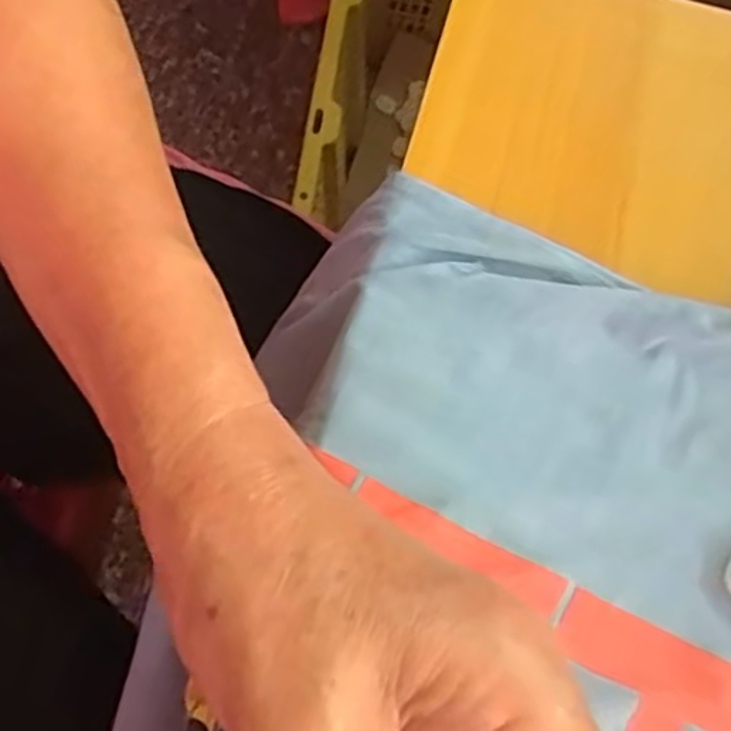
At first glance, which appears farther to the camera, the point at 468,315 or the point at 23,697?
the point at 23,697

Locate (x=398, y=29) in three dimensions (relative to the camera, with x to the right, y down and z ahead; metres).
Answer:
(0.033, -0.331, 0.799)

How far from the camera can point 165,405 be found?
204 millimetres

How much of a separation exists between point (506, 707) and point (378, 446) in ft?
0.295

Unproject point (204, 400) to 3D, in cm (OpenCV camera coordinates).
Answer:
(-3.9, 0.7, 20.3)

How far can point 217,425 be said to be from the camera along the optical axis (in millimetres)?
201

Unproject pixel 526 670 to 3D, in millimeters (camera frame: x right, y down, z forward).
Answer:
(30, 58, 182)

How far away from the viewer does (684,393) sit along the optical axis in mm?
264

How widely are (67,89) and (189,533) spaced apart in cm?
13.7

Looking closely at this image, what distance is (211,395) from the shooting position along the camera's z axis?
8.05 inches

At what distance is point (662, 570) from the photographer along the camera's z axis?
253 millimetres

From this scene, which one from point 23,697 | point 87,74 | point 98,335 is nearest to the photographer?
point 98,335

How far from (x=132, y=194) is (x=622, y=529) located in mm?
164

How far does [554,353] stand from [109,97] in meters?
0.155

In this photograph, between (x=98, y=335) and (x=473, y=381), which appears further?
(x=473, y=381)

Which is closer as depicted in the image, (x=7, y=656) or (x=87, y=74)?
(x=87, y=74)

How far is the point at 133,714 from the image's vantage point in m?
0.303

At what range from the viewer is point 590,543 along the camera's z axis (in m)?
0.252

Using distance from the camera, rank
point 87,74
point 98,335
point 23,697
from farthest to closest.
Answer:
point 23,697 > point 87,74 > point 98,335

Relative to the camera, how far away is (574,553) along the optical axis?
252 millimetres

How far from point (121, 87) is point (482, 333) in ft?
0.441

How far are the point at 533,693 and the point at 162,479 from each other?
0.289 ft

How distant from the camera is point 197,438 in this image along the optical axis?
0.199 metres
